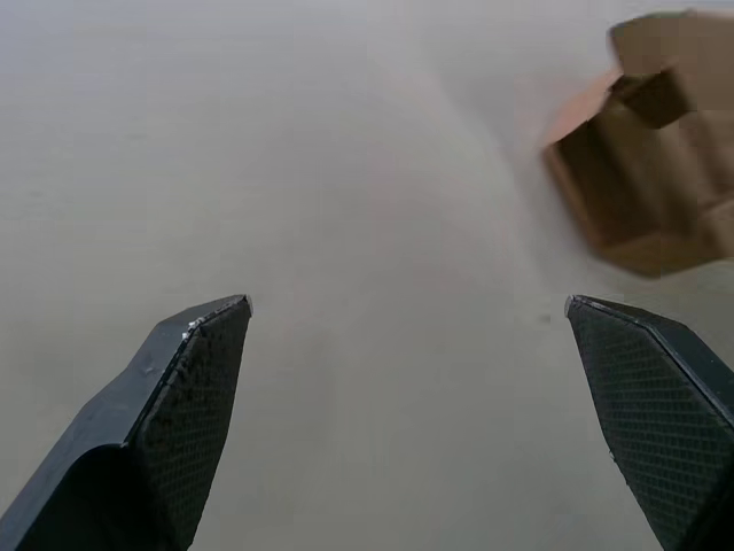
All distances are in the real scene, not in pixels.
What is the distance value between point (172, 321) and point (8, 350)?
0.157ft

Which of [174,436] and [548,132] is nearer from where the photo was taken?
[174,436]

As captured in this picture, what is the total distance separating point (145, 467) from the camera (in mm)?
58

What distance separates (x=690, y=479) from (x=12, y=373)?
0.121m

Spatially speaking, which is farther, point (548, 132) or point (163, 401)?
point (548, 132)

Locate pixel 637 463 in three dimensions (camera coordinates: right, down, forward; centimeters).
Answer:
(4.5, 3.2, 7.5)

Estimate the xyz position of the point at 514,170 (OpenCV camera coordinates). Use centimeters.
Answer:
(6.2, -4.3, 19.1)

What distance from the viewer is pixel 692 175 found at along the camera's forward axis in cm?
17.9

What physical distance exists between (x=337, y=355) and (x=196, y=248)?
0.154 ft

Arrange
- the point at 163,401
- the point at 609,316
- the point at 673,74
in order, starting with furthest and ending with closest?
the point at 673,74 > the point at 609,316 > the point at 163,401

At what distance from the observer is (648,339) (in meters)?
0.072

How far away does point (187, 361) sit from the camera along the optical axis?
68mm

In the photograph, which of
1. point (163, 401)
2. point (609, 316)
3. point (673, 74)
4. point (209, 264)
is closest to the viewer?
point (163, 401)

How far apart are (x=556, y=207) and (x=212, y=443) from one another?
6.64 inches

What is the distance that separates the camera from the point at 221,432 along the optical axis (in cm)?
8.0

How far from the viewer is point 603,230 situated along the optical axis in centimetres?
19.8

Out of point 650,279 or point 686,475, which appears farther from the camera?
point 650,279

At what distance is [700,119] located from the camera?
0.571 ft

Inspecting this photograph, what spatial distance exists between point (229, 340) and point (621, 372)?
0.235 feet

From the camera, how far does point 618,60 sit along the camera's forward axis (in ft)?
0.578

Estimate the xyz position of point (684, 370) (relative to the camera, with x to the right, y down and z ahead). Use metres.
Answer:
(0.046, 0.014, 0.064)

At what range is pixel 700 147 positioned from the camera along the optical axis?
0.177 m

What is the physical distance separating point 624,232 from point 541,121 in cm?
6.4
